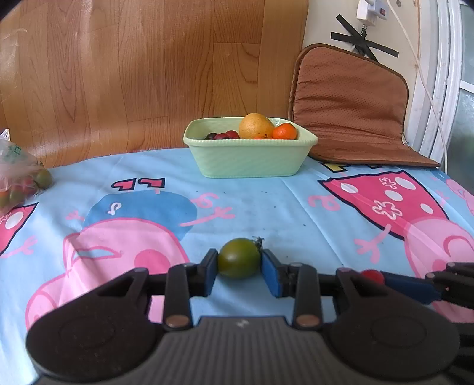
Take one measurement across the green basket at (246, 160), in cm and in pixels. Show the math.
True span ≈ 14.7 cm
Edge pixels: (189, 148), (312, 146)
Span in pixels = √((312 − 189)² + (148 − 146)²) = 123 px
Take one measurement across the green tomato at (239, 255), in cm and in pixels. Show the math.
True span ≈ 2.8 cm
Edge pixels: (239, 279), (240, 237)
Span in pixels = √((240 − 239)² + (279 − 237)²) = 42 px
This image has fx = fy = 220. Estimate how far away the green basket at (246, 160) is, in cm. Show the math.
Depth = focal length × true span ÷ span in pixels = 220 × 14.7 ÷ 123 = 26.3 cm
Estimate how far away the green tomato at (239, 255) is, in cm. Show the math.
Depth = focal length × true span ÷ span in pixels = 220 × 2.8 ÷ 42 = 14.7 cm
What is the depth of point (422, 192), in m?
0.261
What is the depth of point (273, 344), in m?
0.050
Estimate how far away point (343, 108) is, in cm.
43.2
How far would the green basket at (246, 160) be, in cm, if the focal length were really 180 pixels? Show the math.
Depth = focal length × true span ÷ span in pixels = 180 × 14.7 ÷ 123 = 21.5 cm
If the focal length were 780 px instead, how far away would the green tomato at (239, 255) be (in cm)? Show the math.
Depth = focal length × true span ÷ span in pixels = 780 × 2.8 ÷ 42 = 52.0 cm
